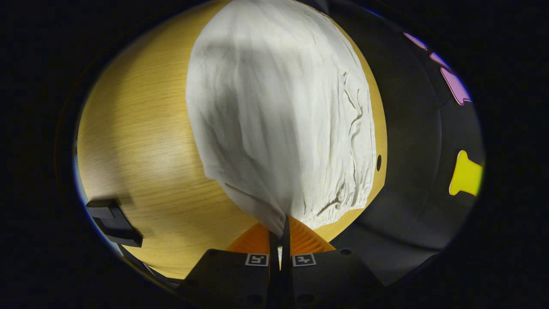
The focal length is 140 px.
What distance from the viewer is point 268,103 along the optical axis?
0.13m

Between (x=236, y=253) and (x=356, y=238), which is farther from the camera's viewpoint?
(x=356, y=238)

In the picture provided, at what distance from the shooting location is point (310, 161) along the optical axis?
162mm

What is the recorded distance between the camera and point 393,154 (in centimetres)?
38.8

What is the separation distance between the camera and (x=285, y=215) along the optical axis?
14.8 centimetres

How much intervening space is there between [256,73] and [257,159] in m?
0.10

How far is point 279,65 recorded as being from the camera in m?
0.13

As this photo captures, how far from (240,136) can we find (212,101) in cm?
4.6

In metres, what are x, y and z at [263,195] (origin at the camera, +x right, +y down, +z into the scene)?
(-0.011, 0.042, 0.132)

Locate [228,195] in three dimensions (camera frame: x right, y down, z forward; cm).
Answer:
(-4.5, 4.1, 12.1)

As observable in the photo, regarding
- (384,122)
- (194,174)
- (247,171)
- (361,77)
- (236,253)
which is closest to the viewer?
(236,253)

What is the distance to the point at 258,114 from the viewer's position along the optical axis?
0.13m

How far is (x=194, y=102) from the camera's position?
3.83 inches

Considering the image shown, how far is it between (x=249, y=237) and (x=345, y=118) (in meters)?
0.23

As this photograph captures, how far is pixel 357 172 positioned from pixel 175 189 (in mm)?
272

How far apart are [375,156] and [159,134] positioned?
39.3 centimetres

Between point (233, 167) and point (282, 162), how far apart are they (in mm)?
51

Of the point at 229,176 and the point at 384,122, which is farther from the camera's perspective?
the point at 384,122

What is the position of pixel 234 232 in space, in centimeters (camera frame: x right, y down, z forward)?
(-4.5, 9.2, 12.5)

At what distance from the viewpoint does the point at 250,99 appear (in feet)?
0.40

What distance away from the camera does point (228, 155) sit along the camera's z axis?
118mm

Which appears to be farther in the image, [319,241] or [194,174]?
[194,174]

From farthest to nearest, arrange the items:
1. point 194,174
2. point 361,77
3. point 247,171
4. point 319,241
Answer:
point 361,77
point 247,171
point 194,174
point 319,241
